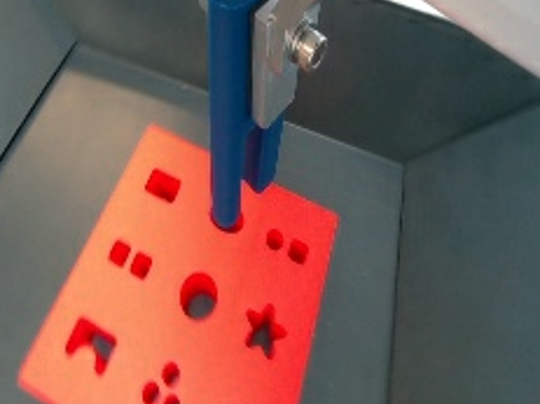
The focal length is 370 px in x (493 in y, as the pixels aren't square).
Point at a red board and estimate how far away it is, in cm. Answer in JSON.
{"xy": [174, 332], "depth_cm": 33.3}
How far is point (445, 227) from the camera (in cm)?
39.4
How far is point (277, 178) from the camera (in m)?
0.464
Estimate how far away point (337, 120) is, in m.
0.477
